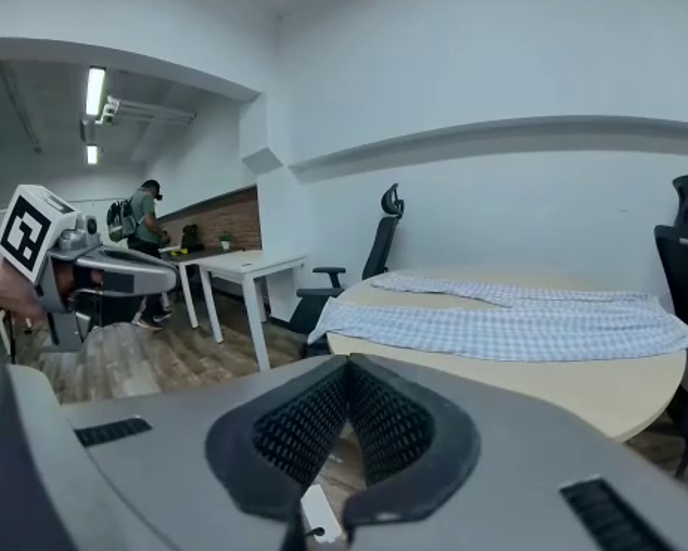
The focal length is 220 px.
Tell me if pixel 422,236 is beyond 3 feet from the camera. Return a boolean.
True
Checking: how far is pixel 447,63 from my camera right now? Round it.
3 feet.
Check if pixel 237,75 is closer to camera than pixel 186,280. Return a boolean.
True
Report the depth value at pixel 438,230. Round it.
4 feet.
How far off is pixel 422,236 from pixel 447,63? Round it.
4 feet.
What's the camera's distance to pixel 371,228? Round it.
5 feet.
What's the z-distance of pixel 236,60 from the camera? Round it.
4 feet.
